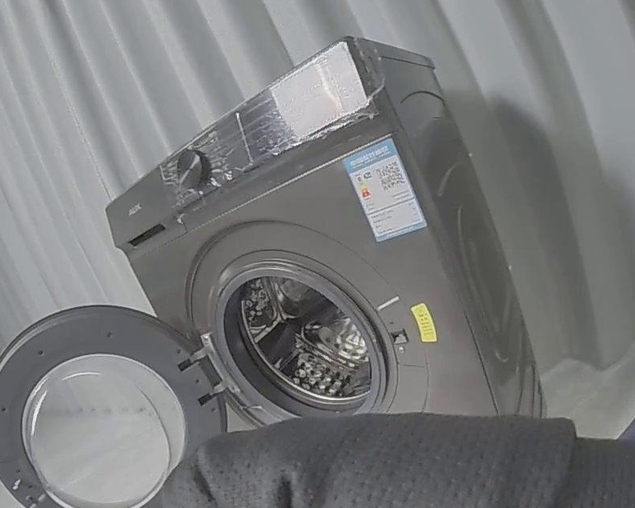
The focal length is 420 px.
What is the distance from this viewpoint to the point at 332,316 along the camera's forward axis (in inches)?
38.79

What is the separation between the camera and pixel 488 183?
0.933m

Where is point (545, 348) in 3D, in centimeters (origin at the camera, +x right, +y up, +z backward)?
(60.7, -24.5, -101.0)

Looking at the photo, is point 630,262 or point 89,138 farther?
point 89,138

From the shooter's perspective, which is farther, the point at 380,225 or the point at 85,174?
the point at 85,174

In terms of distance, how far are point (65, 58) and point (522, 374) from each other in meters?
1.796

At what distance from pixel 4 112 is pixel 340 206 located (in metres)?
2.056

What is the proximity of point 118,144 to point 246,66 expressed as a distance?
0.658 meters

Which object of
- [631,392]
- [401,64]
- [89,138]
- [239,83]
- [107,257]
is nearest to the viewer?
[401,64]

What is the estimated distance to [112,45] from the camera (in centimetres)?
126.5

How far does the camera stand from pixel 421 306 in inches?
20.41

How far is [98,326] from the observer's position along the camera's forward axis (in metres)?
0.668

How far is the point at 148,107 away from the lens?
49.25 inches

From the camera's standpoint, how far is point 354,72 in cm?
44.9

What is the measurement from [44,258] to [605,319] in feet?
7.711

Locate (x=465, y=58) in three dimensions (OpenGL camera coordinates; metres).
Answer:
(0.351, 0.462, -0.908)

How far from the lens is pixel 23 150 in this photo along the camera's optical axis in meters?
1.691

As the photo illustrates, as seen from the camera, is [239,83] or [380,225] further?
[239,83]

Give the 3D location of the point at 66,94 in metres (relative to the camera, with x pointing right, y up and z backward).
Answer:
(-0.959, 0.625, -1.393)

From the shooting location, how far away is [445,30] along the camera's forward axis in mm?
892

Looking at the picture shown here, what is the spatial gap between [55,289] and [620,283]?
93.46 inches

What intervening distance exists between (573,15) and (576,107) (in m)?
0.203

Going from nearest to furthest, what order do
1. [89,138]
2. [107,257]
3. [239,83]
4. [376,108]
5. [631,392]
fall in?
[376,108]
[631,392]
[239,83]
[89,138]
[107,257]
